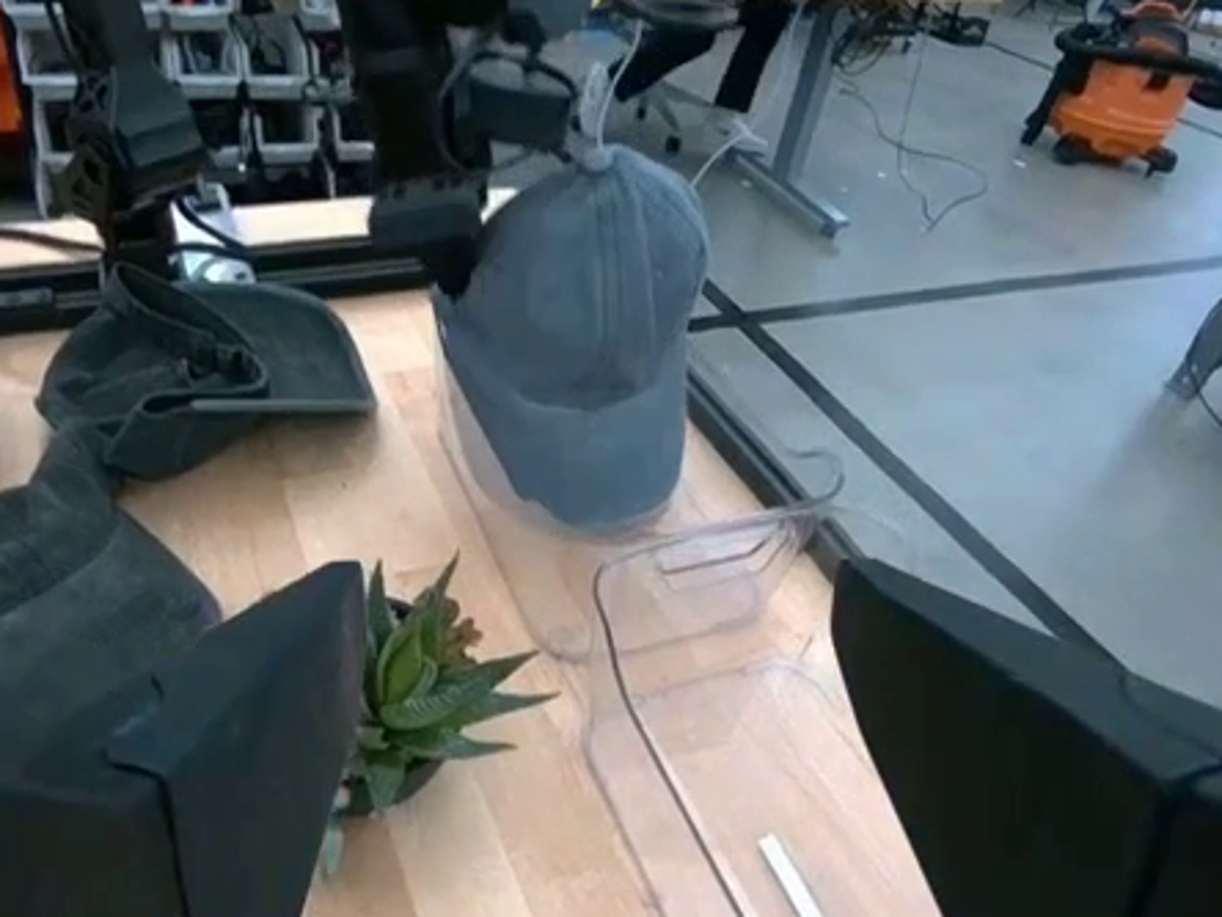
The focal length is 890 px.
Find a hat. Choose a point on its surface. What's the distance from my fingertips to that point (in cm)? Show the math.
Where the fingertips would meet: pixel (593, 594), depth ≈ 10.9 cm
Hat: pixel (562, 329), depth ≈ 43.6 cm
Forward = object depth - fingertip depth = 43.6 - 10.9 = 32.7 cm
Right of the fingertips ≈ 1.7 cm
Down from the fingertips ≈ -7.4 cm
Total distance = √(forward² + right² + down²) = √(32.7² + 1.7² + (-7.4)²) = 33.6 cm
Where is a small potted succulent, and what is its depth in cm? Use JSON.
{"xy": [433, 695], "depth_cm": 36.0}
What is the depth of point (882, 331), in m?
2.591
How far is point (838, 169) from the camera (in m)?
3.536
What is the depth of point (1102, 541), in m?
1.952
